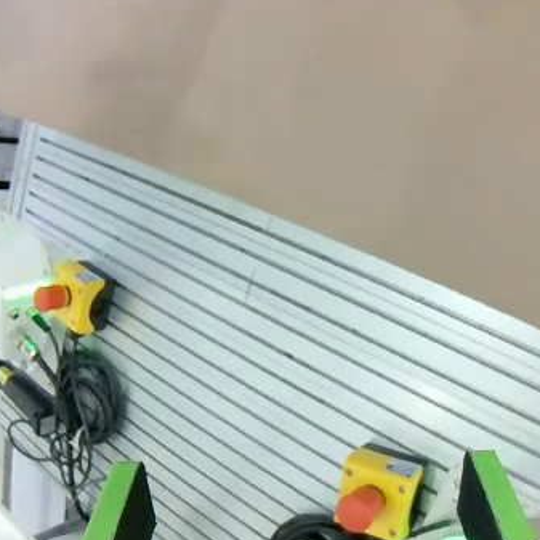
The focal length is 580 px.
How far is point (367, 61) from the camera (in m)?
0.42
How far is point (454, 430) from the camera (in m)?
0.56
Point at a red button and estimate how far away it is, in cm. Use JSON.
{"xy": [358, 508], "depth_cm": 52.0}
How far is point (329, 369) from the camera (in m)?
0.63
